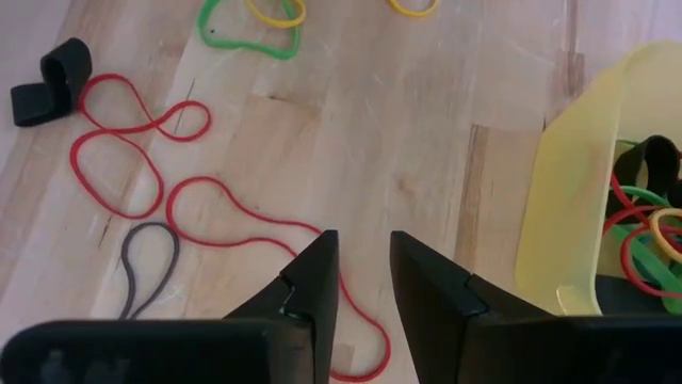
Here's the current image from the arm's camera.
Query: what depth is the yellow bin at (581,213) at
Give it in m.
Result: Depth: 0.140 meters.
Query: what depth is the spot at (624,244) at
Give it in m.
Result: Depth: 0.165 meters.
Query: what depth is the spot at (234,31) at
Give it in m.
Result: Depth: 0.210 meters.
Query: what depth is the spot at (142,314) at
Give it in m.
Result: Depth: 0.173 meters.
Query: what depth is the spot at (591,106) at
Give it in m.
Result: Depth: 0.157 meters.
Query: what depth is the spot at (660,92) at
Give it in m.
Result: Depth: 0.165 meters.
